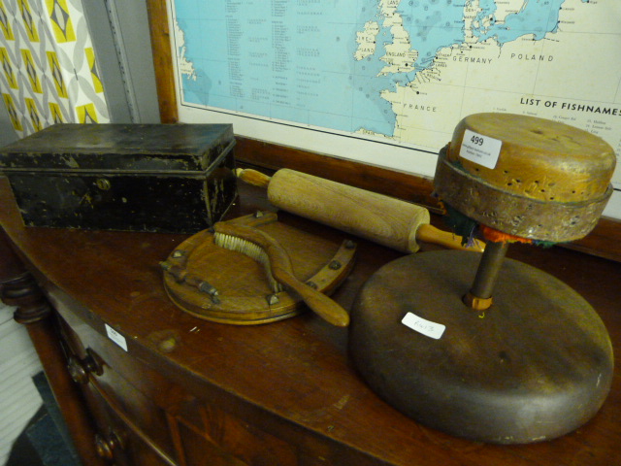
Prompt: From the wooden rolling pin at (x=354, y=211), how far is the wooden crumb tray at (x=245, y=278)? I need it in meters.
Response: about 0.197 metres

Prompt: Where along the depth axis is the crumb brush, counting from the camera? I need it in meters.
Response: about 0.763 metres

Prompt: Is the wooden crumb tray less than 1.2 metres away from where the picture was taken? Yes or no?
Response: yes

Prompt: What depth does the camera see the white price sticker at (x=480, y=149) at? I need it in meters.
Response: about 0.555 metres

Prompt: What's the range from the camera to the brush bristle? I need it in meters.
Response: about 0.839 metres

